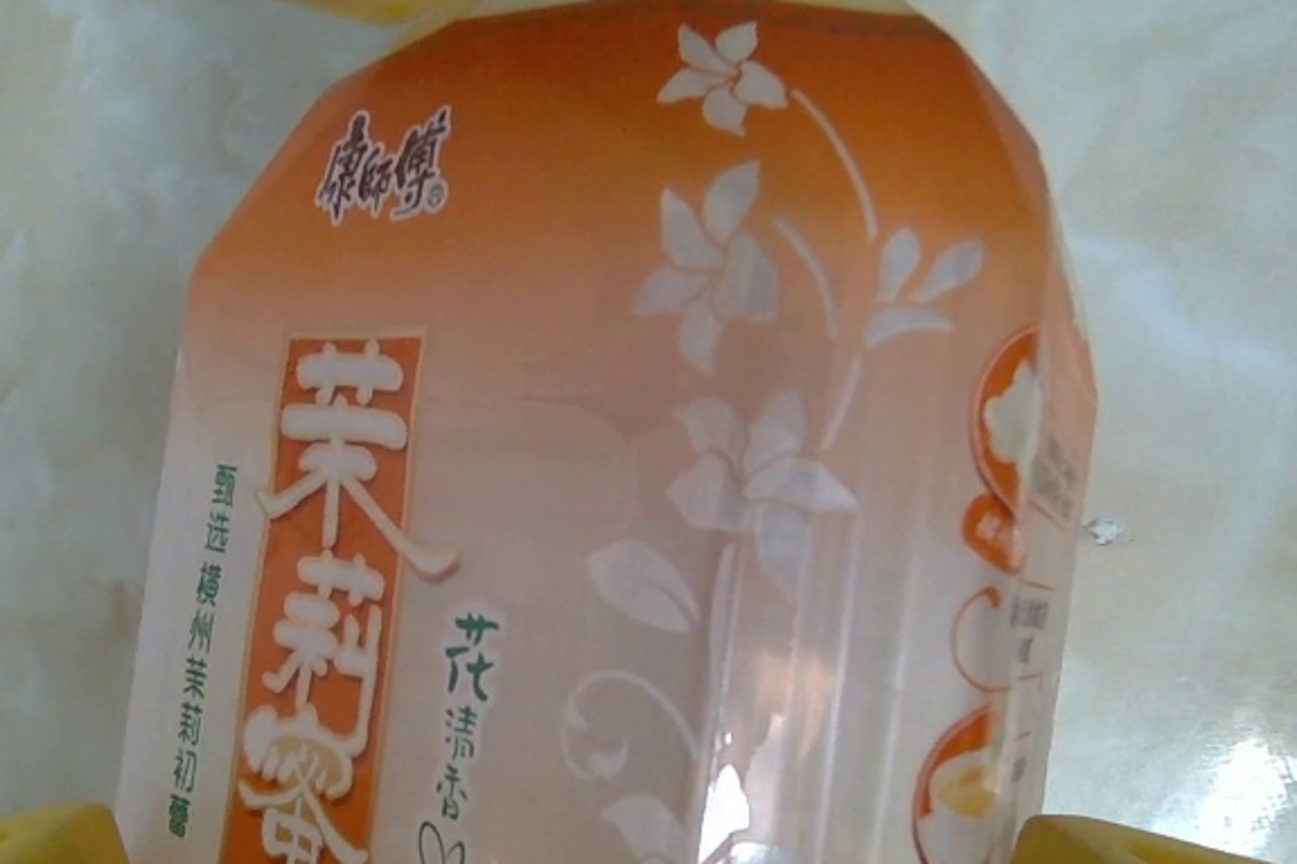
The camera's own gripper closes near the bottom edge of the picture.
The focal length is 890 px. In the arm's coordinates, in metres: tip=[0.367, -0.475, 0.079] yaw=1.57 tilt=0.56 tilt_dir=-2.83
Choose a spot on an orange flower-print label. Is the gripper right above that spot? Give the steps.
Orange flower-print label: pixel (621, 551)
Going straight down, the gripper lands at: (567, 856)
Error right in the image ≈ 0.008 m
Error up in the image ≈ 0.031 m
Image right, in the arm's axes = (cos(yaw), sin(yaw)) = (cos(1.57), sin(1.57)) = (0.001, 1.000)
Image up, in the arm's axes = (-sin(yaw), cos(yaw)) = (-1.000, 0.001)
Move = error right × image right + error up × image up = 0.008 × (0.001, 1.000) + 0.031 × (-1.000, 0.001) = (-0.031, 0.008) m
Goal = tip + move = (0.367, -0.475) + (-0.031, 0.008) = (0.336, -0.467) m
Length of the move = √((-0.031)² + 0.008²) = 0.032 m
Lined up (within 0.02 m)? 0.032 ≥ 0.02, so no
